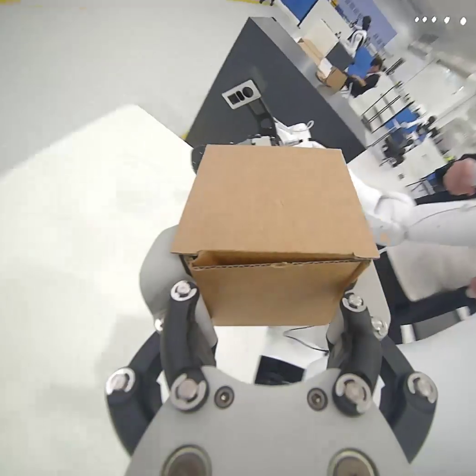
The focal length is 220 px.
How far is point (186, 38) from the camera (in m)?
2.152
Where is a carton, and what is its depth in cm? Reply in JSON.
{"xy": [273, 229], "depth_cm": 9.5}
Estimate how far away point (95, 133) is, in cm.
47.1
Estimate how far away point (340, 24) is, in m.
4.552
